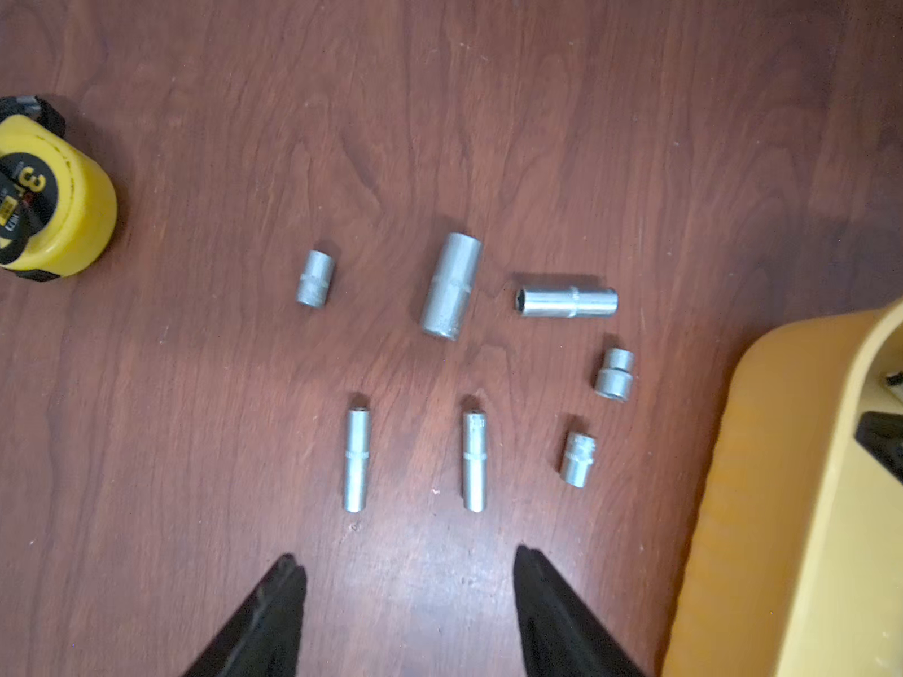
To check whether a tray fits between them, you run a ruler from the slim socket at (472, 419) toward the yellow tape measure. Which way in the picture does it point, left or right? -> Left.
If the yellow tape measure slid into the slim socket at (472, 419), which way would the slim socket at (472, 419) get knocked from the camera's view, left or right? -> Right.
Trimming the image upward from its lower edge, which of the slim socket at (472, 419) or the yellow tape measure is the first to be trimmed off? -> The slim socket.
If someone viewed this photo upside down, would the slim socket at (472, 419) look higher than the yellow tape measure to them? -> Yes.
